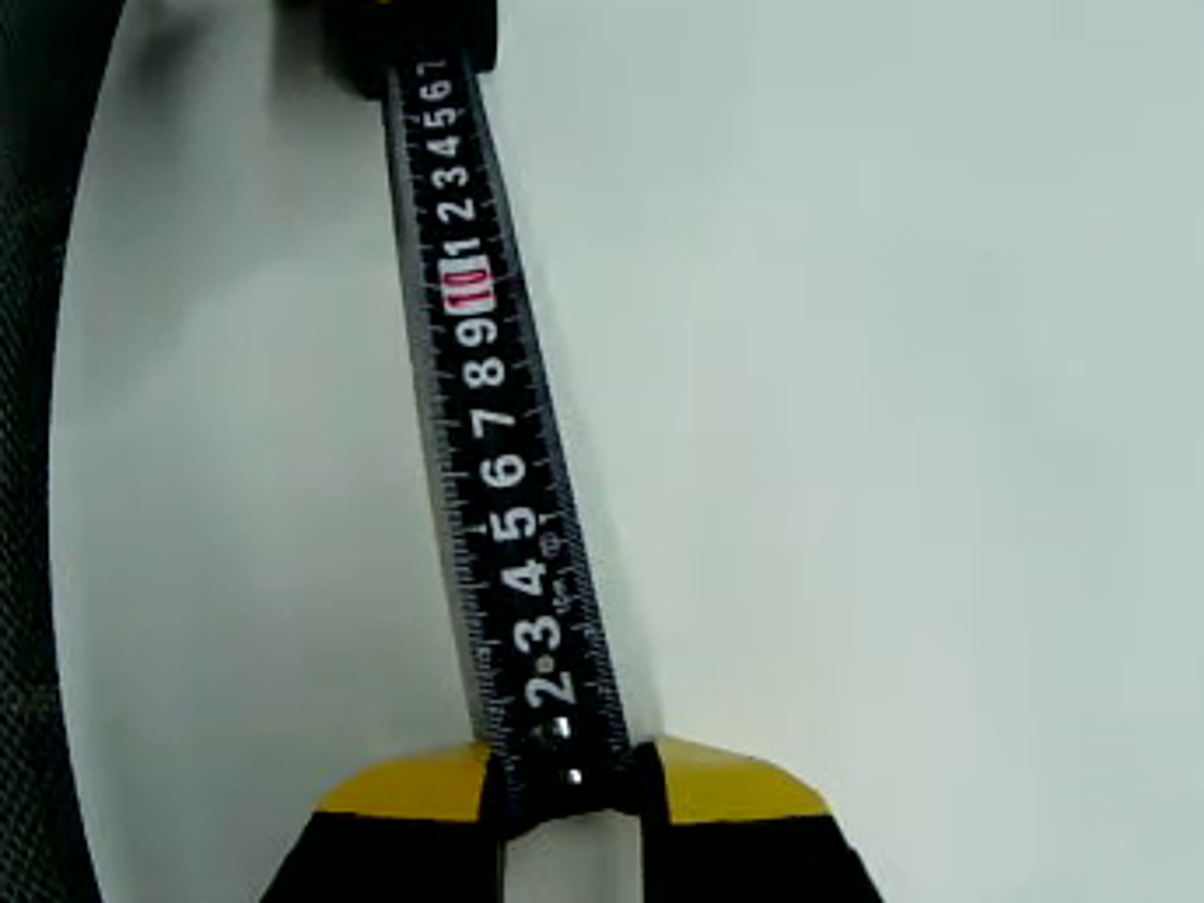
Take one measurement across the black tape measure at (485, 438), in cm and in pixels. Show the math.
Actual size ~ 2.3 cm
Edge pixels: (428, 452), (554, 423)
Size in the image = sqrt((554 - 428)**2 + (452 - 423)**2) = 129 px
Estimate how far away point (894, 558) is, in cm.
13.5
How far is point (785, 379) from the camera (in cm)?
14.9
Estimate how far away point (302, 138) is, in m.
0.183
